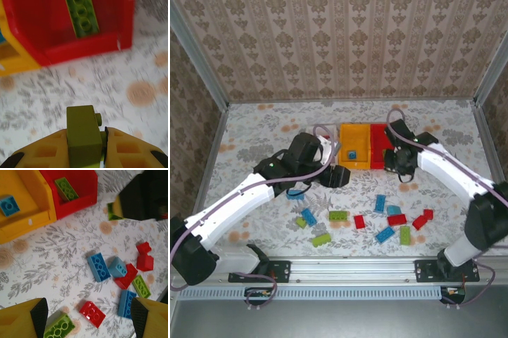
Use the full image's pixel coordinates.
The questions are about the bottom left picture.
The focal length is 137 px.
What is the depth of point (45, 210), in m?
0.29
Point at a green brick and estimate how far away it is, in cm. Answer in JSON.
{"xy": [59, 329], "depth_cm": 25.0}
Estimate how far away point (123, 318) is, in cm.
33.4
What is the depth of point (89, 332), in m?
0.29
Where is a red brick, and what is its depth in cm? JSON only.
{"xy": [92, 312], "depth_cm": 28.3}
